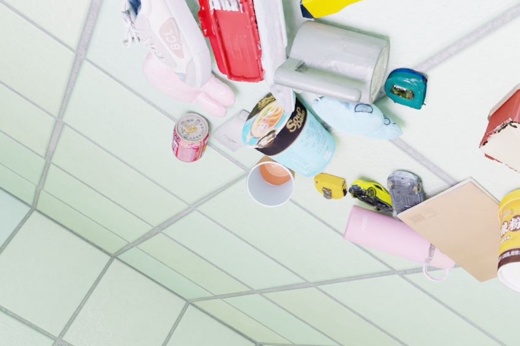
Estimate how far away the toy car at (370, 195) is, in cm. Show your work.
Opposite edges: (348, 187), (392, 211)
Real span parallel to the image plane ≈ 8.6 cm
Span in the image = √((392 − 348)² + (211 − 187)²) = 50 px
Focal length ≈ 570 px
Depth = focal length × real span / span in the image = 570 × 8.6 / 50 = 98.0 cm
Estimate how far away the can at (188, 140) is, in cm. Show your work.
Opposite edges: (189, 112), (189, 162)
Real span parallel to the image plane ≈ 9.5 cm
Span in the image = 162 − 112 = 50 px
Depth = focal length × real span / span in the image = 570 × 9.5 / 50 = 108.3 cm
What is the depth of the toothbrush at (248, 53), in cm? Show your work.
Opposite edges: (202, 34), (286, 34)
Real span parallel to the image plane ≈ 12.2 cm
Span in the image = 286 − 202 = 84 px
Depth = focal length × real span / span in the image = 570 × 12.2 / 84 = 82.8 cm
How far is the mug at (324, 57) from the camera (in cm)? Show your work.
Opposite edges: (289, 54), (386, 76)
Real span parallel to the image plane ≈ 11.9 cm
Span in the image = √((386 − 289)² + (76 − 54)²) = 99 px
Depth = focal length × real span / span in the image = 570 × 11.9 / 99 = 68.5 cm
